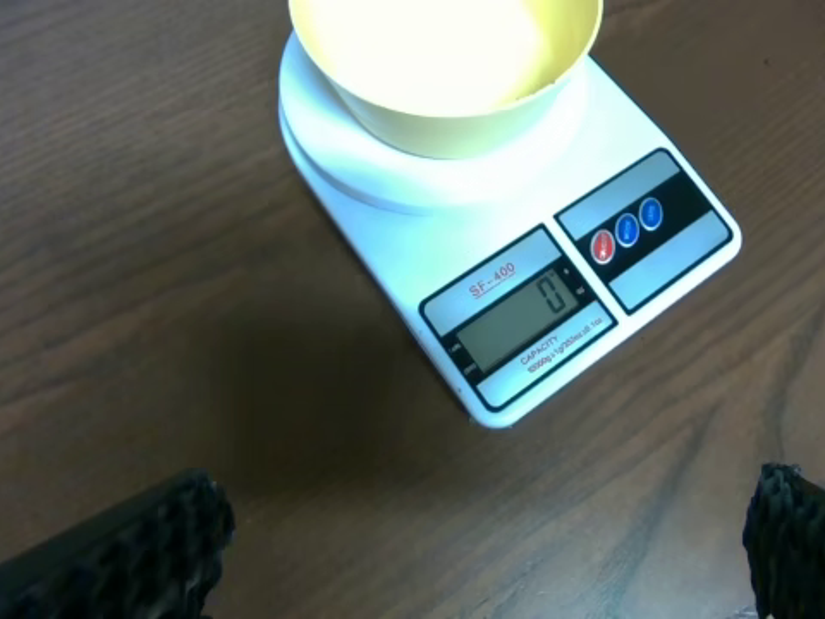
Give the along-axis distance from the fingertip plane to the white scale at (531, 246). -> Approx. 16.1 centimetres.
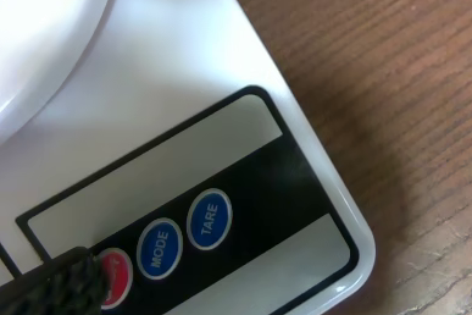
Give the along-axis distance from the fingertip plane to the scale at (164, 170). -> Approx. 1.3 centimetres.
